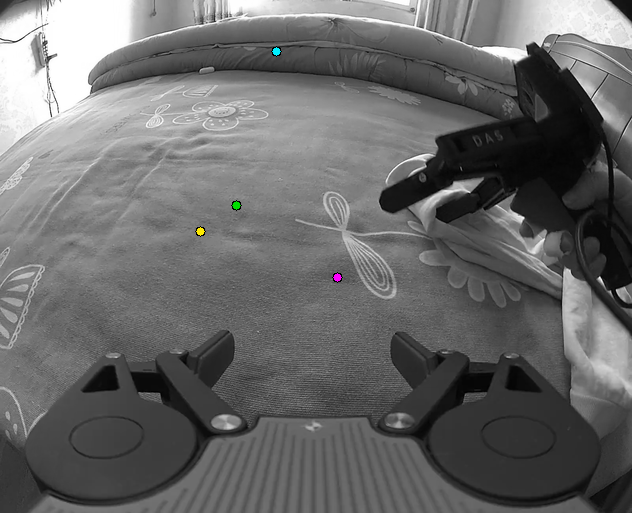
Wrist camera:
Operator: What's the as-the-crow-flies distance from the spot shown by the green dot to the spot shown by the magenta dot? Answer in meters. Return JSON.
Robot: {"estimate_m": 0.131}
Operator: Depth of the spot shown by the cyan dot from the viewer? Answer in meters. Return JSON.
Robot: {"estimate_m": 0.742}
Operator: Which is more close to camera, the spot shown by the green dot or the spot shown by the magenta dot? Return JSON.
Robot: {"estimate": "spot shown by the magenta dot"}
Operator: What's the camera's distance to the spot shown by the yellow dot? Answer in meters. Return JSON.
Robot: {"estimate_m": 0.262}
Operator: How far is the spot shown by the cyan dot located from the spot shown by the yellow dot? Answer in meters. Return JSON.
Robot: {"estimate_m": 0.802}
